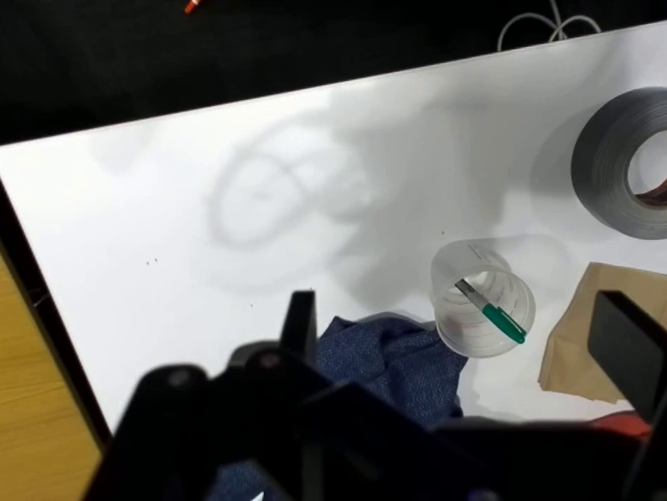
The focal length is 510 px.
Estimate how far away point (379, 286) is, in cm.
57.6
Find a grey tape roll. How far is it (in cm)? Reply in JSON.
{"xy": [653, 214], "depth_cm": 50.2}
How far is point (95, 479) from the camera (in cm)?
8.2
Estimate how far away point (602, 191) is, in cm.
49.5
